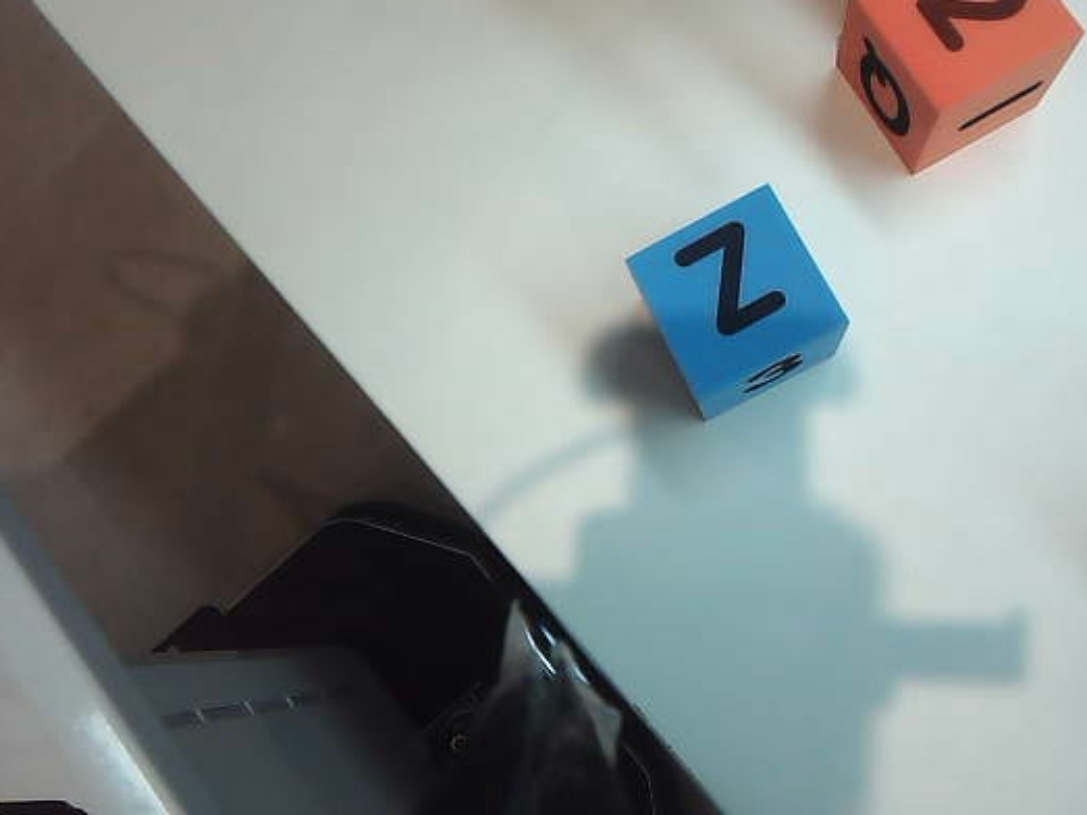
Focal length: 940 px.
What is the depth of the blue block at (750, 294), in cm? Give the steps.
Physical size ≈ 4.9 cm
Edge pixels: (665, 340), (812, 262)
Size in the image = √((812 − 665)² + (340 − 262)²) = 166 px
Depth = focal length × physical size / size in the image = 940 × 4.9 / 166 = 27.7 cm
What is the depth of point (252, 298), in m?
1.144
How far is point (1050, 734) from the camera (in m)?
0.289
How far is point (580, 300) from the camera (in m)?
0.338
